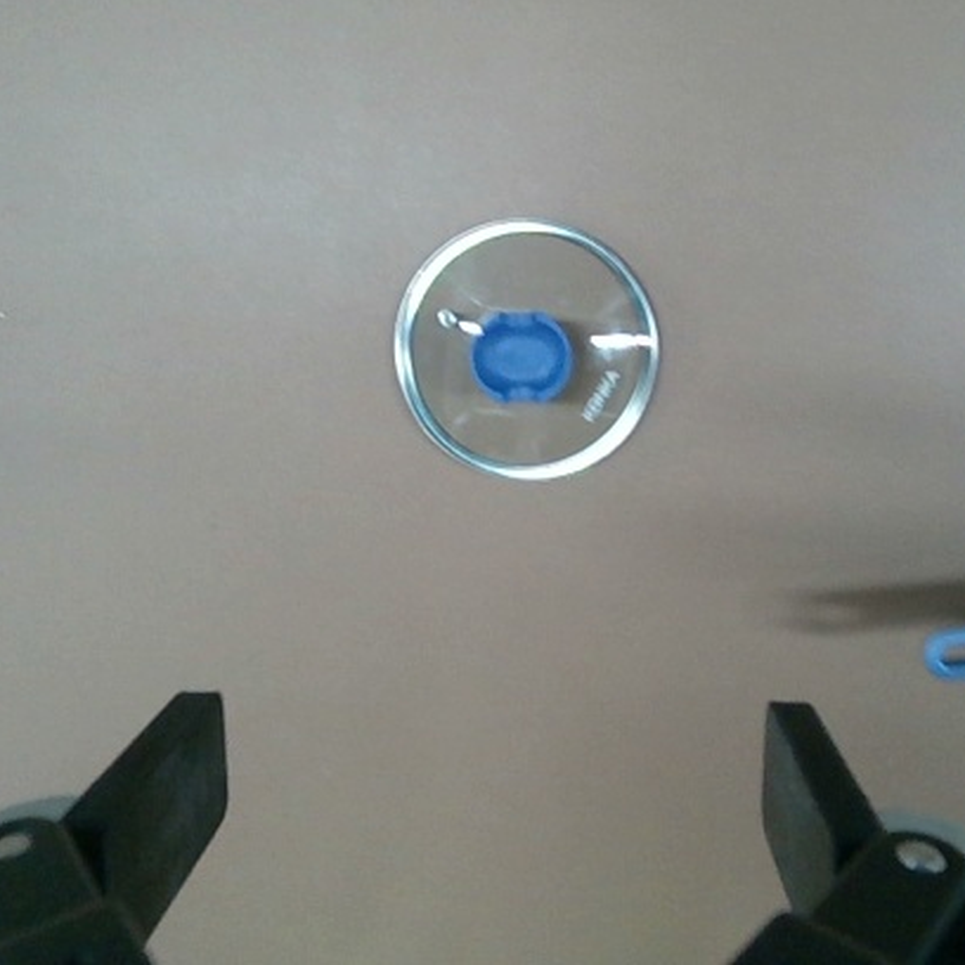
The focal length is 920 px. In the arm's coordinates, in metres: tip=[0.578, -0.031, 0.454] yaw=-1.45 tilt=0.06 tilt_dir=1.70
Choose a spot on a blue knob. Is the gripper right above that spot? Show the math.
Blue knob: at (523, 351)
Going straight down, the gripper lands at: (578, 439)
Gap right in the picture ≈ -0.031 m
Gap up in the picture ≈ 0.062 m
Picture right, in the arm's axes = (cos(yaw), sin(yaw)) = (cos(-1.45), sin(-1.45)) = (0.121, -0.993)
Picture up, in the arm's axes = (-sin(yaw), cos(yaw)) = (0.993, 0.121)
Move = gap right · picture right + gap up · picture up = -0.031 · (0.121, -0.993) + 0.062 · (0.993, 0.121) = (0.058, 0.038) m
New position = tip + move = (0.578, -0.031) + (0.058, 0.038) = (0.636, 0.007) m
Length of the move = √(0.058² + 0.038²) = 0.069 m
Lined up (within 0.02 m)? 0.069 ≥ 0.02, so no
